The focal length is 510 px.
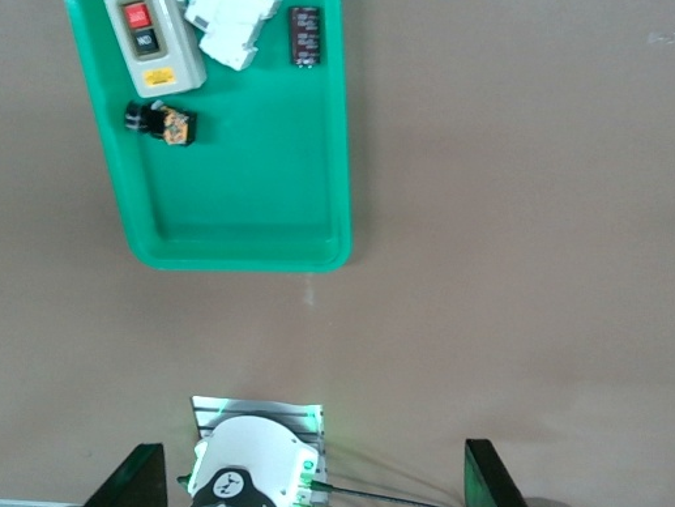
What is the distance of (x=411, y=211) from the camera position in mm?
564

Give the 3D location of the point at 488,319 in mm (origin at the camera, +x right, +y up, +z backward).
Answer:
(186, -81, -617)

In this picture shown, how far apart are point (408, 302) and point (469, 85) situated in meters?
0.261

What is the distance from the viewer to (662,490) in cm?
71.5

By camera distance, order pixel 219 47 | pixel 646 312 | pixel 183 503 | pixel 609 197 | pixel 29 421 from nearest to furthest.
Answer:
pixel 219 47 < pixel 609 197 < pixel 646 312 < pixel 29 421 < pixel 183 503

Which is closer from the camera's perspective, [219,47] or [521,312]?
[219,47]

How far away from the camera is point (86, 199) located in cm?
60.8

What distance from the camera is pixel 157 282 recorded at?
0.651m

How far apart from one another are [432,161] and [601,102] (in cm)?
17.2

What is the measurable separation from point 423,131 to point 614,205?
221 mm

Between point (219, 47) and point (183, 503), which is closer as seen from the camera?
point (219, 47)

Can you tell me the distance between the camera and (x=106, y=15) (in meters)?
0.502

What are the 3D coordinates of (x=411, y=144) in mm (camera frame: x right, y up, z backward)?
(78, 114, -530)

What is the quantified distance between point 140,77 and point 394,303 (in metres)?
0.372

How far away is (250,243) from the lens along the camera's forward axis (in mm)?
604

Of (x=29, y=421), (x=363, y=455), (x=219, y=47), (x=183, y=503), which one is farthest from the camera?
(x=183, y=503)

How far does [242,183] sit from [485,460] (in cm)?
48.5

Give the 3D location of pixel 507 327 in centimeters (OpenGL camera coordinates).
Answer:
(21.0, -9.1, -61.9)

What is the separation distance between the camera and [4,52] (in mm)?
538

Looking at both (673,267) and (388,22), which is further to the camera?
(673,267)

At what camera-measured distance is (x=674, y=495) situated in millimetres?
717

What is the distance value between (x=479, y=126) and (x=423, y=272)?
17.9 centimetres

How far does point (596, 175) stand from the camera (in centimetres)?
52.1
